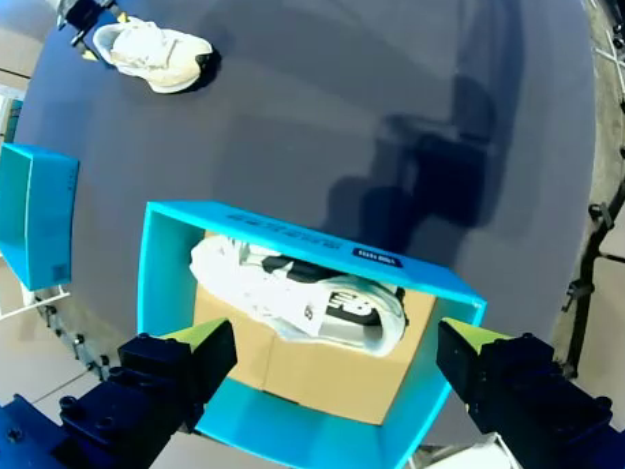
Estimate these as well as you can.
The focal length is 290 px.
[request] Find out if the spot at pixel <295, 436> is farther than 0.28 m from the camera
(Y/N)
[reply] Y
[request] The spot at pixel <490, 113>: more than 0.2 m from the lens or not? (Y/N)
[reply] Y
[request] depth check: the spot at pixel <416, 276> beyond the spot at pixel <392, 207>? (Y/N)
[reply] N
